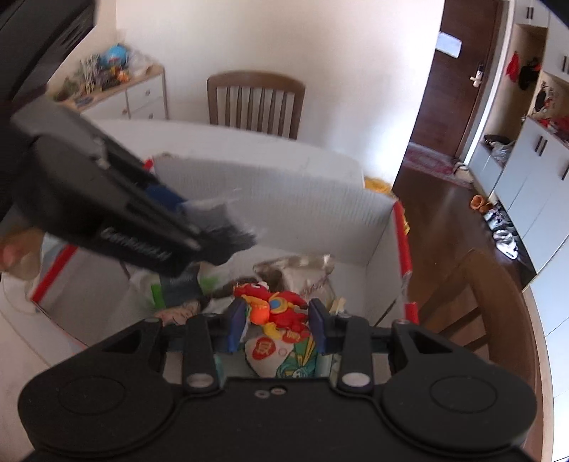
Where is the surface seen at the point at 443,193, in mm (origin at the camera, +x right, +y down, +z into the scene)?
(1418, -429, 1956)

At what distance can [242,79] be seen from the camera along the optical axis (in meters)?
1.01

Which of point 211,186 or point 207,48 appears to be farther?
point 207,48

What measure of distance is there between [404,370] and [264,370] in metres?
0.16

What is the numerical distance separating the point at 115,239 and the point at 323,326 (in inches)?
3.41

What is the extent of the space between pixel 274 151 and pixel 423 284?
1.17m

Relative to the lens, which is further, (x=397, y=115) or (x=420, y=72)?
(x=397, y=115)

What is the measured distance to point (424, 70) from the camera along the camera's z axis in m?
0.85

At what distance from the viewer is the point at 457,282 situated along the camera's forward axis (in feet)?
1.31

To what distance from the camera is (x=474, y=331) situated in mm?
1026

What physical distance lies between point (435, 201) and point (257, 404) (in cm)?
222.5

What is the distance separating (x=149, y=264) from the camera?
0.10m

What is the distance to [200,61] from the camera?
105.0 centimetres

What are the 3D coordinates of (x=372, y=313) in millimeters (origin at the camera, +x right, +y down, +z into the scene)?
(93, 72, 250)

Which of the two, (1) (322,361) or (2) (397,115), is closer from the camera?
(1) (322,361)

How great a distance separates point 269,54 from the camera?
3.229ft

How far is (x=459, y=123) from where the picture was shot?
2.18m
